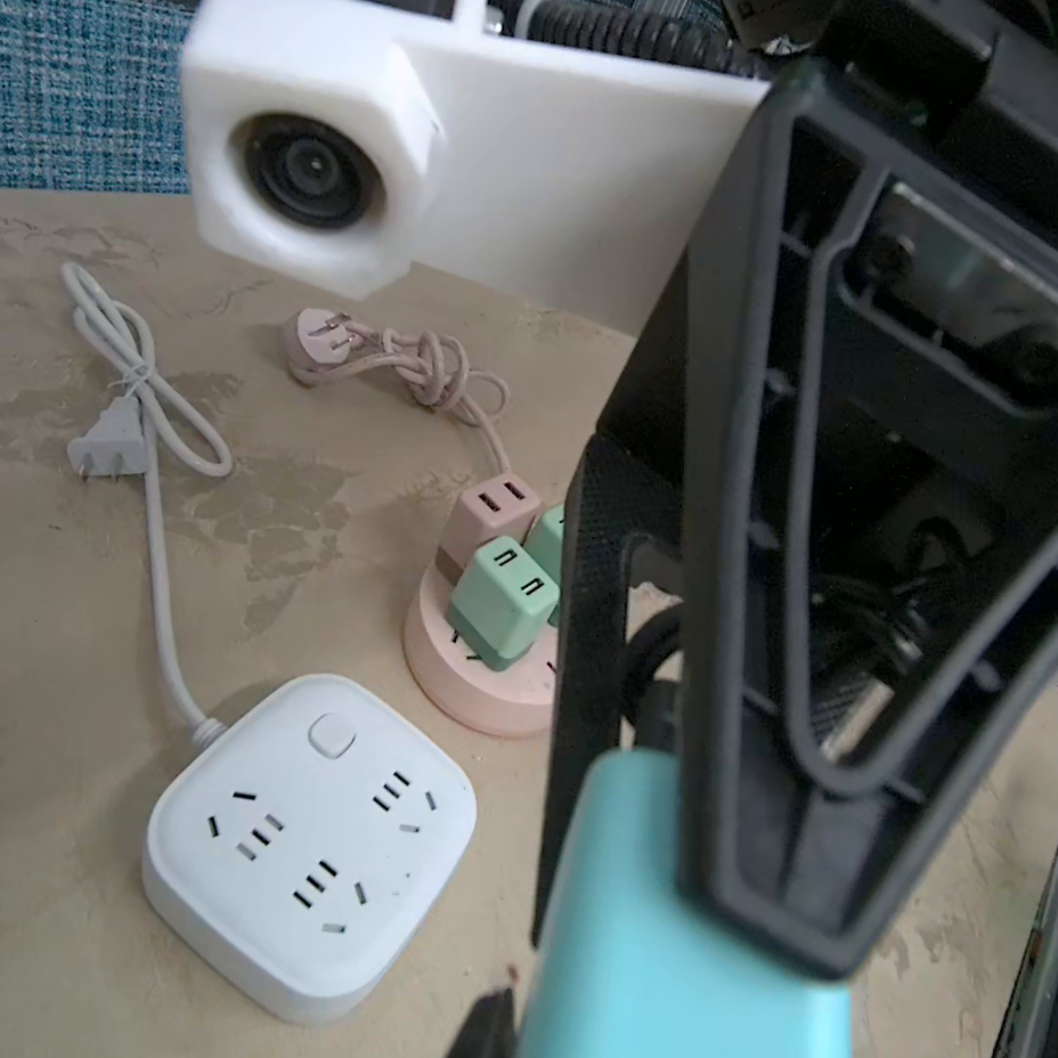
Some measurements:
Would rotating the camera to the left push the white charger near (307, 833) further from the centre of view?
No.
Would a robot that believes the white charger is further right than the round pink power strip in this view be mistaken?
Yes.
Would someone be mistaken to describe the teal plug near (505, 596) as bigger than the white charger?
Yes.
